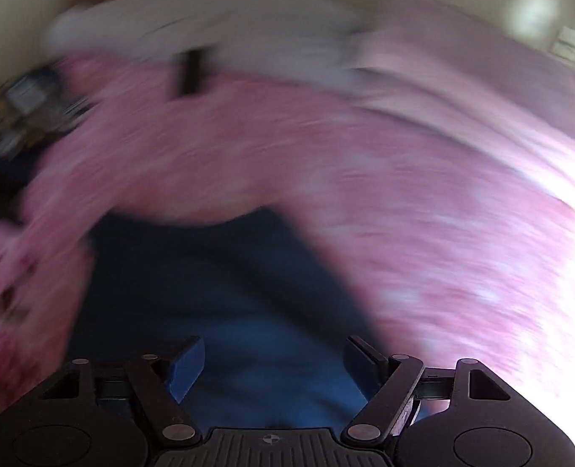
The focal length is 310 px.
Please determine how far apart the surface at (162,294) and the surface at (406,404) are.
Close to 38.1 centimeters.
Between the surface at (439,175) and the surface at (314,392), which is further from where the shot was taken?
The surface at (439,175) is farther.
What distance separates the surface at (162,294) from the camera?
Approximately 39.0 centimeters.
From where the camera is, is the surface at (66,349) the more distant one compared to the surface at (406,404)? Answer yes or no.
Yes.
